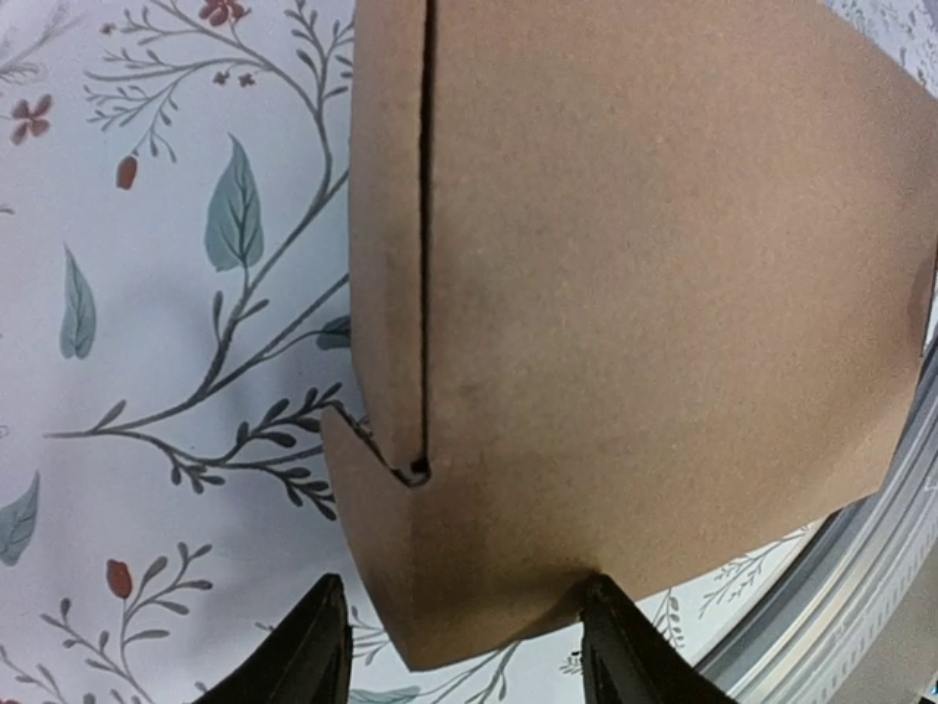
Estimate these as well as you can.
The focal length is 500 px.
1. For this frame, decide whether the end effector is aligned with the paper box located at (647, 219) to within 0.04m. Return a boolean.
false
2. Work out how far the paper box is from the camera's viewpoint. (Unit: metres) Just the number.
0.069
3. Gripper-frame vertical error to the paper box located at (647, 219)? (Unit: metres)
0.074 up
